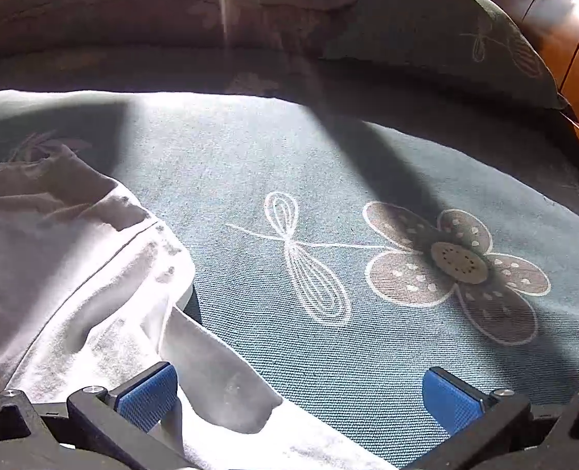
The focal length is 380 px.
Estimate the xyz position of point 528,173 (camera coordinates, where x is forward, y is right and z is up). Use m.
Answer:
(0.423, 0.304, 0.087)

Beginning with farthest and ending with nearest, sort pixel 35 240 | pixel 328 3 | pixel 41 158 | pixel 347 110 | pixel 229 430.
pixel 328 3
pixel 347 110
pixel 41 158
pixel 35 240
pixel 229 430

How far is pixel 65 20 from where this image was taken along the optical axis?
66.7cm

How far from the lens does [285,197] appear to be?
0.976ft

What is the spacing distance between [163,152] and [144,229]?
0.398ft

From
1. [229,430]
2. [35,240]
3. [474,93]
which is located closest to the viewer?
[229,430]

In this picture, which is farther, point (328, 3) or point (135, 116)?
point (328, 3)

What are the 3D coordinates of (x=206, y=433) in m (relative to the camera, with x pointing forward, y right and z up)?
(0.128, -0.032, -0.073)

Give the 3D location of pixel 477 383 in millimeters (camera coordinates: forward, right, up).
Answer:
(182, 104, -79)

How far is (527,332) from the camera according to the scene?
0.214 m

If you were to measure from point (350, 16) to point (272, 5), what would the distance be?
15.9 cm

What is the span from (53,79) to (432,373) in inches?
26.07

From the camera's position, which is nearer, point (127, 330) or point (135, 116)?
point (127, 330)

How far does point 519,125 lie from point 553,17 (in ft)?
1.038

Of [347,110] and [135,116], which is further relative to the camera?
[347,110]

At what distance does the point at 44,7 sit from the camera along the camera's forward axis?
65.4cm

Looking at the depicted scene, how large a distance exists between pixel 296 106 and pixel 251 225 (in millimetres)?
242

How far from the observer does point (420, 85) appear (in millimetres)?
611

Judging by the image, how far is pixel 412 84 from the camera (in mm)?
610

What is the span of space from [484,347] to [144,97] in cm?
45.1

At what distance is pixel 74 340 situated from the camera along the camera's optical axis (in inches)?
6.79

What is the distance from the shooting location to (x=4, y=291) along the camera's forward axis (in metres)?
0.183

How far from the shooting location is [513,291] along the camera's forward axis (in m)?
0.245
